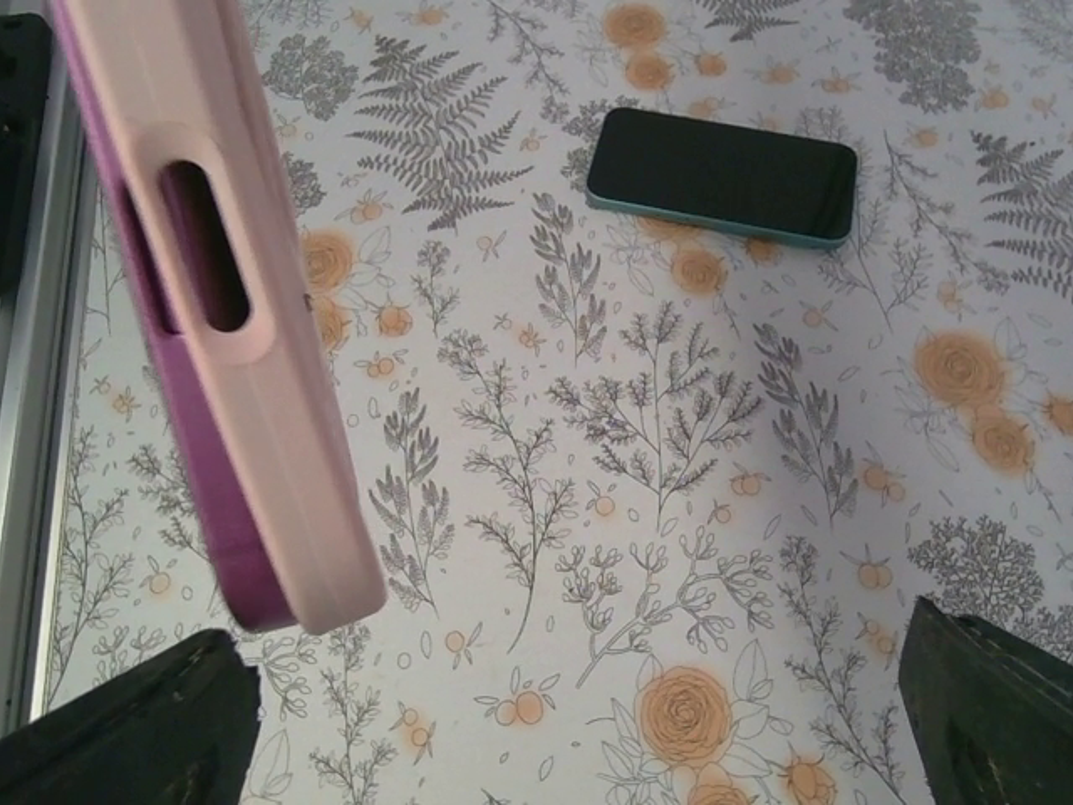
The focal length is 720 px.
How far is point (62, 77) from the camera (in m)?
0.431
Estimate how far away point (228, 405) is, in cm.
8.3
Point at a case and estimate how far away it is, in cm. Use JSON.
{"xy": [243, 304], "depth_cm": 8.5}
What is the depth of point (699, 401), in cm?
35.7
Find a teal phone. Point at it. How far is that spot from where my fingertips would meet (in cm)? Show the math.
Where the fingertips would meet: pixel (594, 665), depth ≈ 9.5 cm
Teal phone: pixel (721, 176), depth ≈ 40.0 cm
Forward = object depth − fingertip depth = 40.0 − 9.5 = 30.5 cm
Right of the fingertips ≈ 7.7 cm
Down from the fingertips ≈ -16.3 cm
Straight-line distance = √(forward² + right² + down²) = √(30.5² + 7.7² + (-16.3)²) = 35.4 cm
